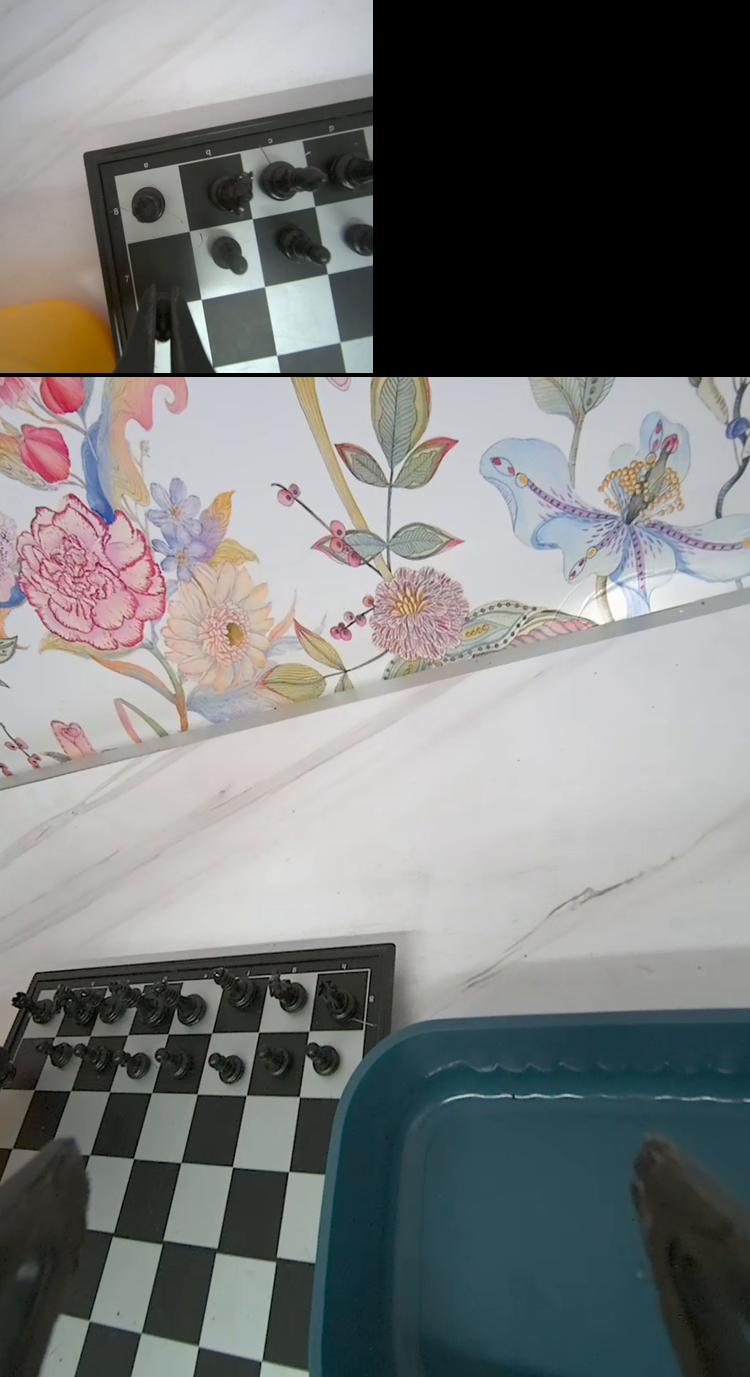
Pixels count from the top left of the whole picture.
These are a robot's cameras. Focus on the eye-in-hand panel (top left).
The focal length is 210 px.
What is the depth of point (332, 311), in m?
0.116
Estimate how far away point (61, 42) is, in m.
0.140
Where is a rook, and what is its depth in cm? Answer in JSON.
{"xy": [147, 205], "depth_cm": 10.9}
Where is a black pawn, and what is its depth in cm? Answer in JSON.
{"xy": [162, 317], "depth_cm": 8.4}
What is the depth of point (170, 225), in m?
0.117
